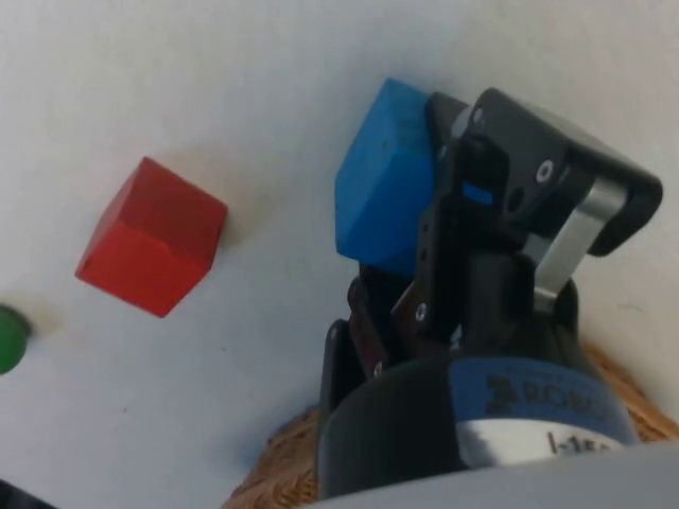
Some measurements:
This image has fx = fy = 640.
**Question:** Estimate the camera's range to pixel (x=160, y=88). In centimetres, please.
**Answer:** 29.6 centimetres

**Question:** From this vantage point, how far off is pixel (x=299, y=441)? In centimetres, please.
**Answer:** 44.5 centimetres

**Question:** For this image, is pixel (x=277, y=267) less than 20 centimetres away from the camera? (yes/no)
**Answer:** No

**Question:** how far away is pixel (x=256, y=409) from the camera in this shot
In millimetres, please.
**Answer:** 483 millimetres

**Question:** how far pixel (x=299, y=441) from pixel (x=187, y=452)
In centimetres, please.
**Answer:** 13.2 centimetres

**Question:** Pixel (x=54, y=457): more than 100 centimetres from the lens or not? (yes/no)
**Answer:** No

